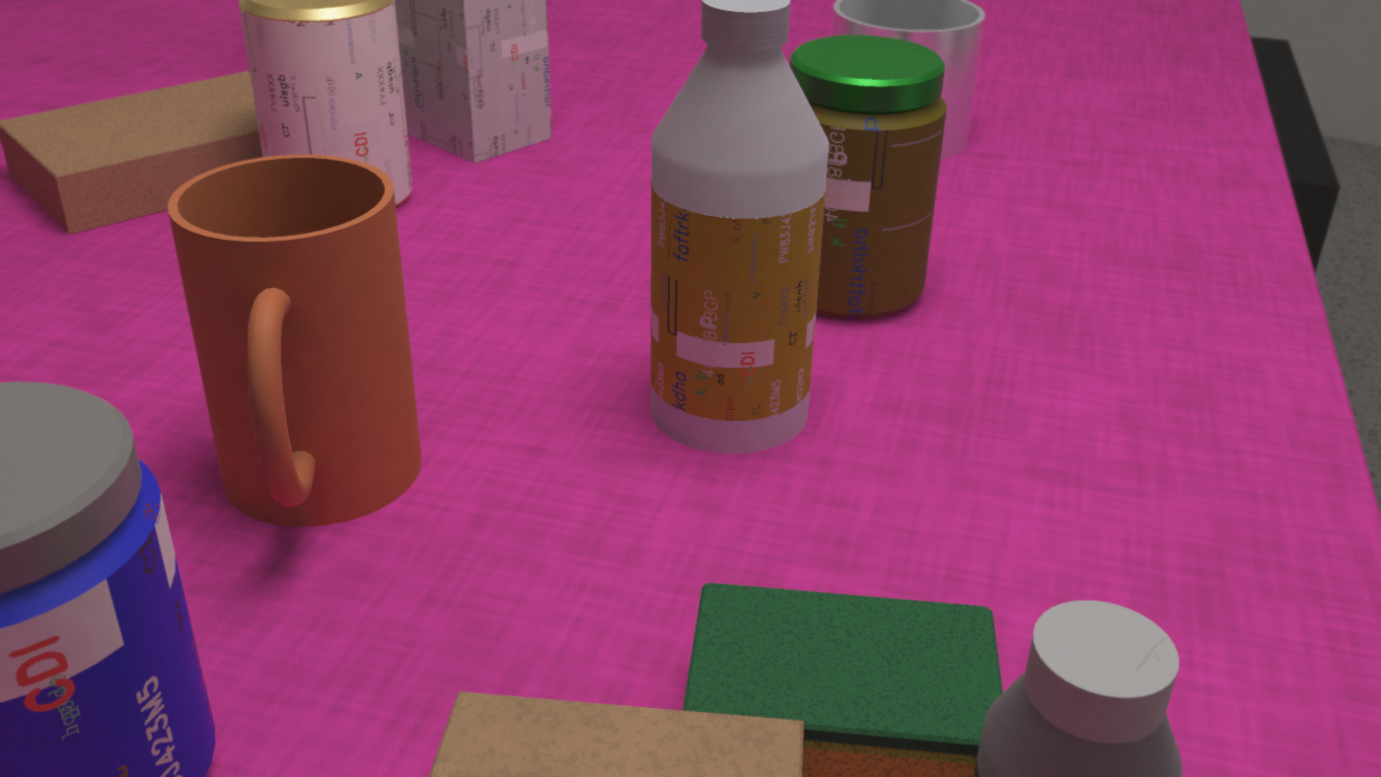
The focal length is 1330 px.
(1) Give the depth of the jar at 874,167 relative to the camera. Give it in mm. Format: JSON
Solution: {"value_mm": 562}
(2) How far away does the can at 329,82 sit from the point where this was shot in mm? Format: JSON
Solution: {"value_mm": 642}
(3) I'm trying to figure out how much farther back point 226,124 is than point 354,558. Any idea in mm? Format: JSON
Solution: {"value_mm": 260}
